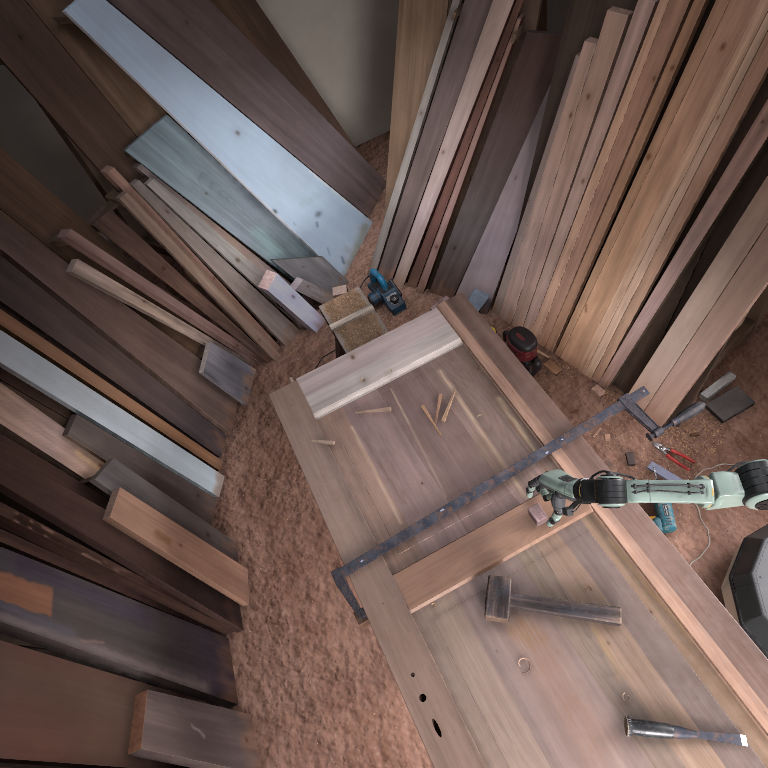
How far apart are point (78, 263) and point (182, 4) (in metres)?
1.346

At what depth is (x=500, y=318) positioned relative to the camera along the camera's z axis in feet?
10.160

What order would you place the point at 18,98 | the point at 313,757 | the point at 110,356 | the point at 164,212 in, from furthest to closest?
1. the point at 18,98
2. the point at 164,212
3. the point at 110,356
4. the point at 313,757

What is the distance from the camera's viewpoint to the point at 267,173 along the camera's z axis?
3.093m

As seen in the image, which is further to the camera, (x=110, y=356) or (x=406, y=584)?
(x=110, y=356)

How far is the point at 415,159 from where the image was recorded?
3.024 metres

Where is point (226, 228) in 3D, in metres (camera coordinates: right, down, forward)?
(-0.773, -0.763, 2.994)

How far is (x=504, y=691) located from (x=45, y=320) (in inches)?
79.35

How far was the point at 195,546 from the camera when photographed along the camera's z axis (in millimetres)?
2384

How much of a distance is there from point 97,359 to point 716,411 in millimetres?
2551

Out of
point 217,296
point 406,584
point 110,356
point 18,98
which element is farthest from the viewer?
point 18,98

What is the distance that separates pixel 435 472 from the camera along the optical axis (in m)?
1.909

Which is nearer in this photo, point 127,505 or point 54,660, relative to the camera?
point 54,660

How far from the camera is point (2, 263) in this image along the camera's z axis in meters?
2.185

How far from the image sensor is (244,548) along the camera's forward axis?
265.8cm

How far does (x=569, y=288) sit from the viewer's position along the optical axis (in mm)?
2688

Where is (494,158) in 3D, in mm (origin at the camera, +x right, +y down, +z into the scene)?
(507, -1035, 2801)

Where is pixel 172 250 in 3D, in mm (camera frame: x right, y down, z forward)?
(-967, -611, 2790)

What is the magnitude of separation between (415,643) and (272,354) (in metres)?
1.927

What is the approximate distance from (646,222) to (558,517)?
1282 mm

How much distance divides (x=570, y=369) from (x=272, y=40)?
7.604ft

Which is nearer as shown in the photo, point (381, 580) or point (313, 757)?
point (381, 580)

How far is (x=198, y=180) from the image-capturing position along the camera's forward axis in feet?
9.416
